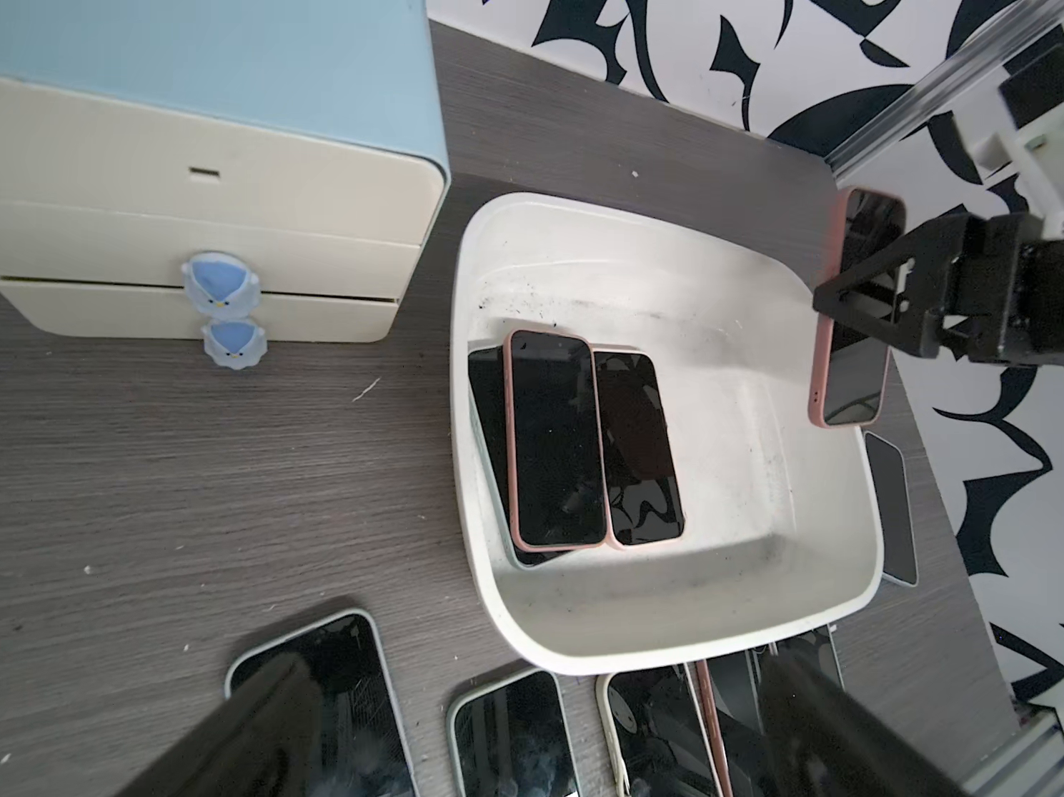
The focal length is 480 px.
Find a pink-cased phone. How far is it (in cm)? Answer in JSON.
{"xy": [537, 548], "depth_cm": 31.6}
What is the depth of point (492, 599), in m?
0.235
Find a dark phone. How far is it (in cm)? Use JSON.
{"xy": [637, 456], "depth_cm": 37.7}
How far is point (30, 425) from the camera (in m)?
0.236
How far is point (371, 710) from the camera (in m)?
0.261
